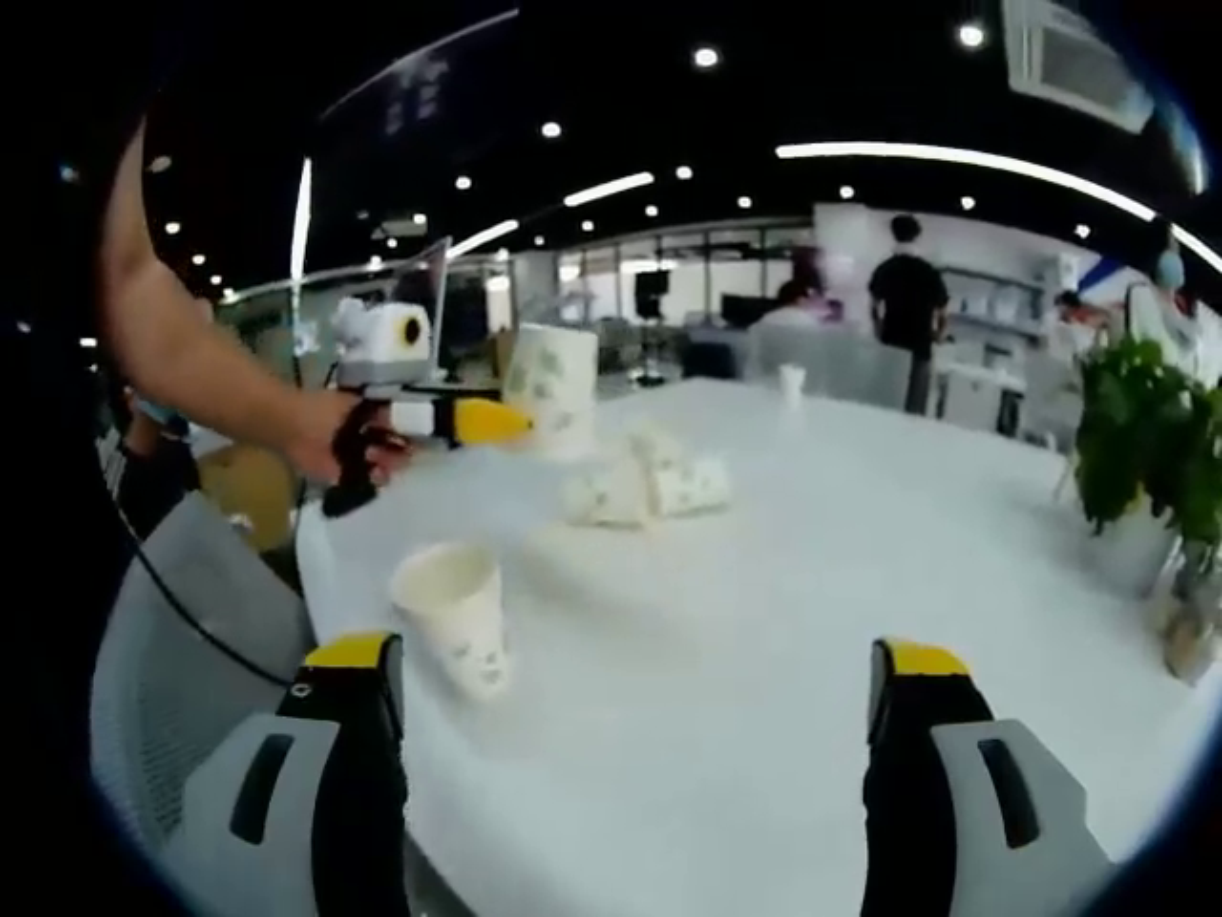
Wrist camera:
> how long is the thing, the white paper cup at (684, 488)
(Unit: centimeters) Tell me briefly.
Judging from the image, the white paper cup at (684, 488) is about 8.8 centimeters long.
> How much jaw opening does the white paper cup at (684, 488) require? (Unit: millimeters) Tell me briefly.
The white paper cup at (684, 488) has a width of 60 millimeters.
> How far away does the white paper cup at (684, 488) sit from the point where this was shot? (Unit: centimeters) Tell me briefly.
The camera sees the white paper cup at (684, 488) at a depth of 45.0 centimeters.
